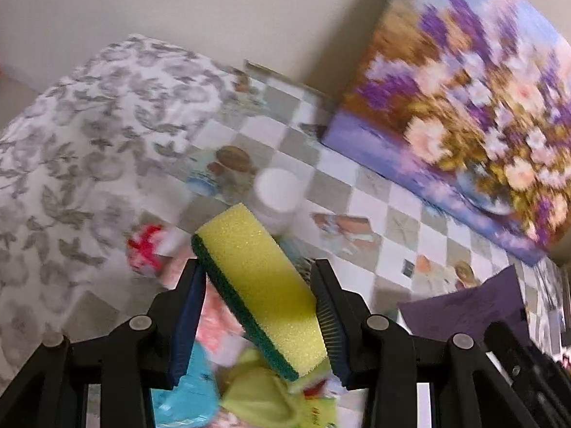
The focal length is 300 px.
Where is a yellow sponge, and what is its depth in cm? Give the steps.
Location: (252, 274)
Opposite edges: (233, 314), (296, 271)
Span in the image = √((296 − 233)² + (314 − 271)²) = 76 px
Physical span ≈ 3.1 cm
Distance from the camera = focal length × physical span ÷ span in the image = 300 × 3.1 ÷ 76 = 12.2 cm
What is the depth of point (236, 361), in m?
0.283
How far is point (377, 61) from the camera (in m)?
0.378
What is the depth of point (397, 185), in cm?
47.4
